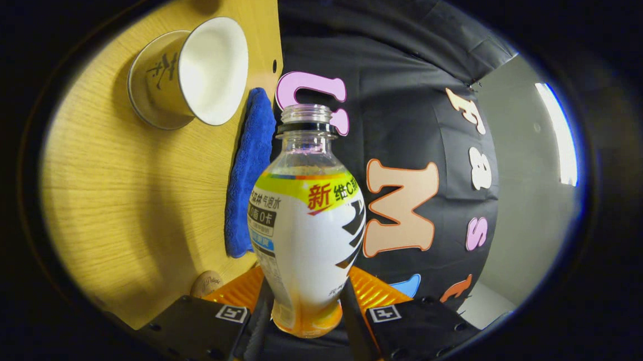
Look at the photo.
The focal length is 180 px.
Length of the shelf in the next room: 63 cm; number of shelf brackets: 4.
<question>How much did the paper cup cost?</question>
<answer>Can't tell from the photo.</answer>
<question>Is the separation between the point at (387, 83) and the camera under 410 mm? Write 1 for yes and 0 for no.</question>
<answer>0</answer>
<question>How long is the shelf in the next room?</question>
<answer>The shelf in the next room is 63 cm long.</answer>
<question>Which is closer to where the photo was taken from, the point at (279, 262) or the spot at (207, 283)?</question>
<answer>point at (279, 262)</answer>
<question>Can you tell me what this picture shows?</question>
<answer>A gripper holds an open plastic bottle near a wooden surface with a cup and a blue cloth, in front of a black backdrop decorated with colorful letters.</answer>
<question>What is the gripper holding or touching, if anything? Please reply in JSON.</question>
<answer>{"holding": "plastic bottle"}</answer>
